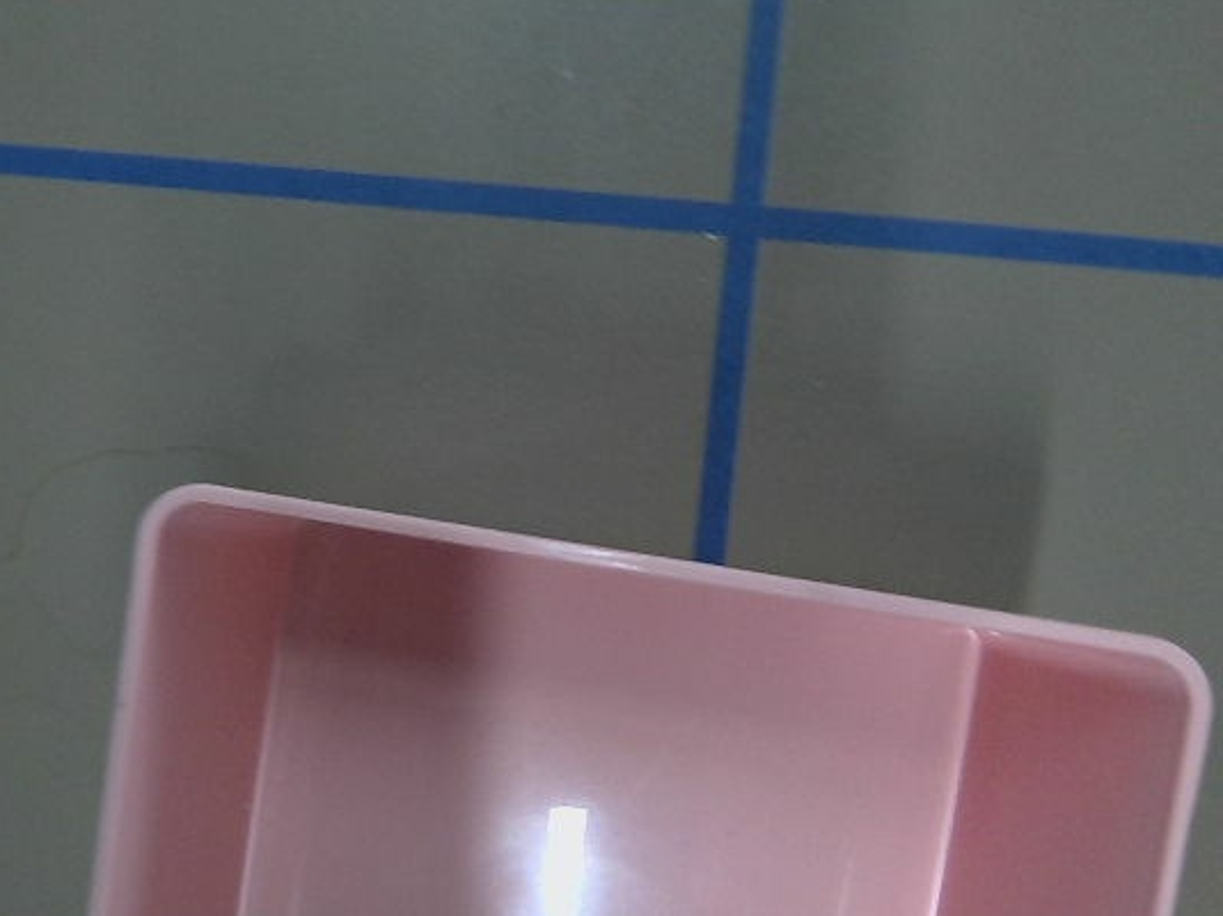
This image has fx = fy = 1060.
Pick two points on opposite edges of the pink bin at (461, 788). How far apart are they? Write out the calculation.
True span: about 24.6 cm
Edges: (110, 764), (1171, 902)
Span in the image = sqrt((1171 - 110)^2 + (902 - 764)^2) = 1070 px
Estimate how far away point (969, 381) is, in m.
0.33
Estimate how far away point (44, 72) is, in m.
0.35
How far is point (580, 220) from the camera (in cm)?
33.9
